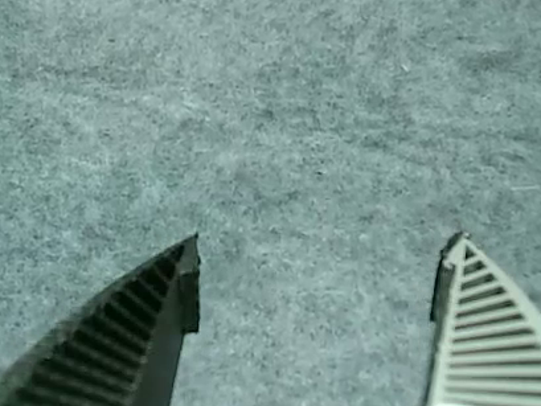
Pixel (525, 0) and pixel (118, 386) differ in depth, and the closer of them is pixel (118, 386).
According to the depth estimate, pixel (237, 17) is nineteen centimetres from the camera.
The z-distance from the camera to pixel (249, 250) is seventeen centimetres.
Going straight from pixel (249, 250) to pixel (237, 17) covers eight centimetres.
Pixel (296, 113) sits eighteen centimetres from the camera.
